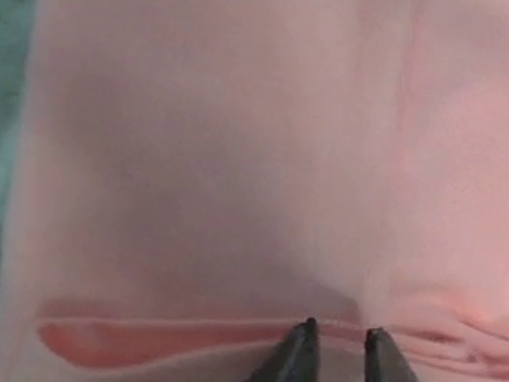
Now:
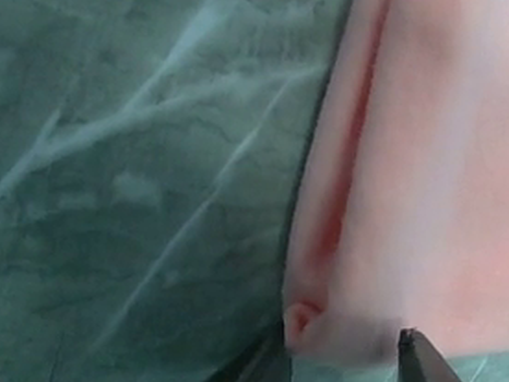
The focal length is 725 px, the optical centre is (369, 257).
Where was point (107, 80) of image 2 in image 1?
out of view
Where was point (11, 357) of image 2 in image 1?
out of view
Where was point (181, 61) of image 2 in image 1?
out of view
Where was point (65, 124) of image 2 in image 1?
out of view
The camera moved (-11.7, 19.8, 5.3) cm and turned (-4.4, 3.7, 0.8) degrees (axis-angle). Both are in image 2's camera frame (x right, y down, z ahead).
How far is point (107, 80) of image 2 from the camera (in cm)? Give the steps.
In image 1: out of view, so can't triangulate
Estimated depth ~ 10.9 cm
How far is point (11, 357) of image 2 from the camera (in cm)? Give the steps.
In image 1: out of view, so can't triangulate
Estimated depth ~ 11.9 cm
